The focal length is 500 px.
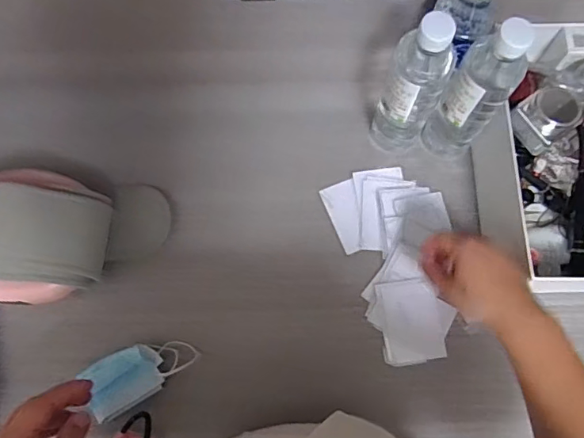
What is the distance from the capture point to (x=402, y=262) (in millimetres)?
593

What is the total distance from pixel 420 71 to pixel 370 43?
0.158 meters

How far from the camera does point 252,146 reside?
24.61 inches

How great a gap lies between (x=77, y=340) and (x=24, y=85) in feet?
1.256

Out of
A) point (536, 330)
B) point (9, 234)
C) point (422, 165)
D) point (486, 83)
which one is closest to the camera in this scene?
point (536, 330)

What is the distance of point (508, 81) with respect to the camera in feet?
1.595

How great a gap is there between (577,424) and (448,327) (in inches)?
8.14

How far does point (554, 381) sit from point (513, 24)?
1.011ft

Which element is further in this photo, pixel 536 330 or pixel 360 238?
pixel 360 238

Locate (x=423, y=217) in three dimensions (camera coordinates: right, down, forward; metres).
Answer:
(0.162, -0.002, 0.604)

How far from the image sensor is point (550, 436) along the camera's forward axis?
383 mm

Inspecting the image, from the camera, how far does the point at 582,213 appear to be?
0.558 m

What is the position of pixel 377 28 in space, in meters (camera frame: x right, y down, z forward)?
(0.106, -0.234, 0.616)

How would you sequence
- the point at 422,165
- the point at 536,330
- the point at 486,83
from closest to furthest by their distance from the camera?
the point at 536,330 < the point at 486,83 < the point at 422,165

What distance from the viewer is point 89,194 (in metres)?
0.582

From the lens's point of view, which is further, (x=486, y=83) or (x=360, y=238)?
(x=360, y=238)

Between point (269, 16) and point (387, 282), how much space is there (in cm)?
33.8

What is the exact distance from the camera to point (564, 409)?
14.96 inches

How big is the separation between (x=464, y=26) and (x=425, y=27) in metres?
0.069

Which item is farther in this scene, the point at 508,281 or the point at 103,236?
the point at 103,236

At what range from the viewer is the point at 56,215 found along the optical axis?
563 mm

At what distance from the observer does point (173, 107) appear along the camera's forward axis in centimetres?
66.0

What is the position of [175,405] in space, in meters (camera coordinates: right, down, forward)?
(-0.131, 0.211, 0.558)
